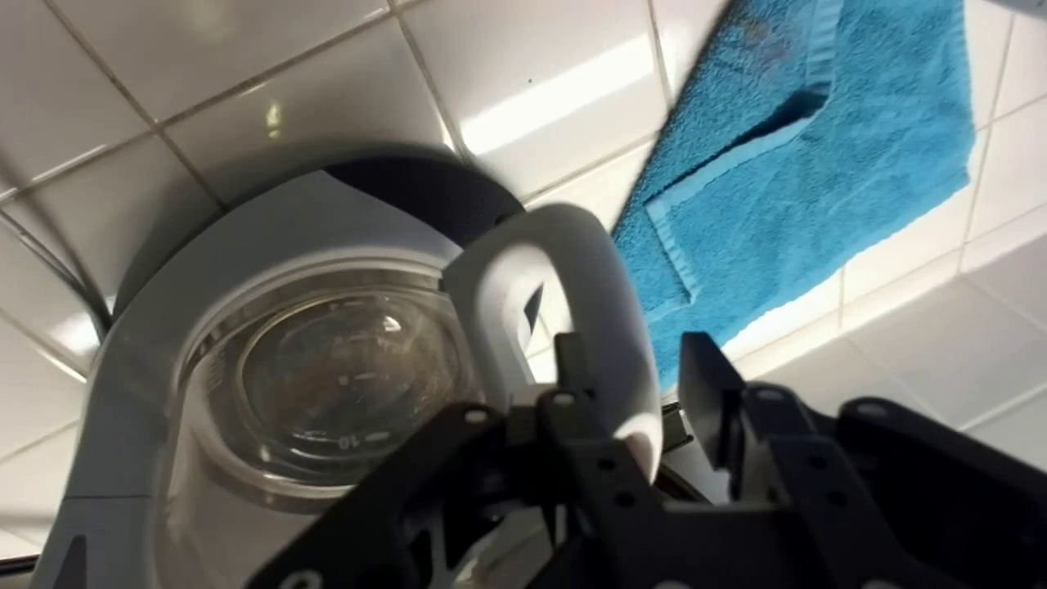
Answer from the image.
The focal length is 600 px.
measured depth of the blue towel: 35.3 cm
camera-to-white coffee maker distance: 27.0 cm
